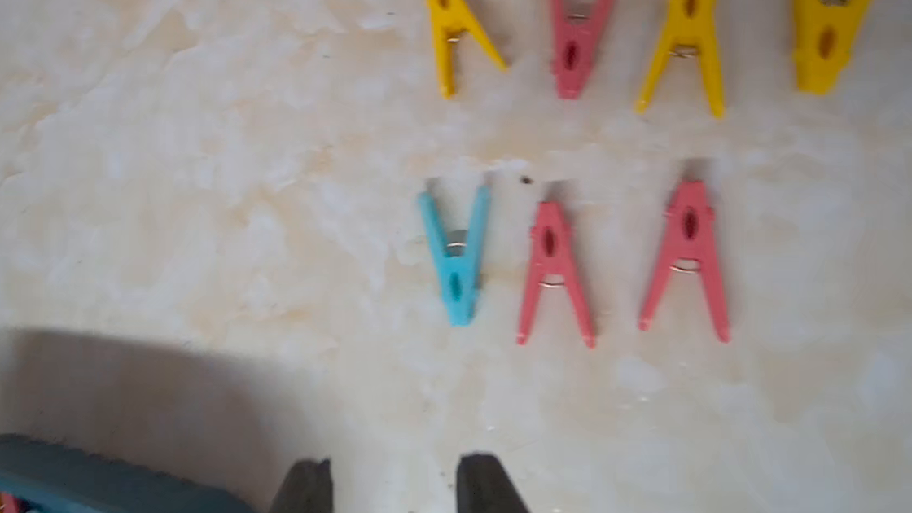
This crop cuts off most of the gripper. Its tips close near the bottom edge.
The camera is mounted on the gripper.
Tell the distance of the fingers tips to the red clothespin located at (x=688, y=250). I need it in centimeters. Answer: 15.8cm.
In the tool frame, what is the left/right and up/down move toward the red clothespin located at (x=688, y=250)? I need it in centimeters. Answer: Right by 11.1cm, then down by 2.1cm.
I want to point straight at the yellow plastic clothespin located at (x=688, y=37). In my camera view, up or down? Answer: Up.
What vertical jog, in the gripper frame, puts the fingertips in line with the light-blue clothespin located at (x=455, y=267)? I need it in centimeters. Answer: Down by 4.4cm.
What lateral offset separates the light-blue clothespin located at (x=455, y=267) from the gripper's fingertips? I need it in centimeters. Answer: Right by 2.9cm.
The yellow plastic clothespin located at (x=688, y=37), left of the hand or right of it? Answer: Right.
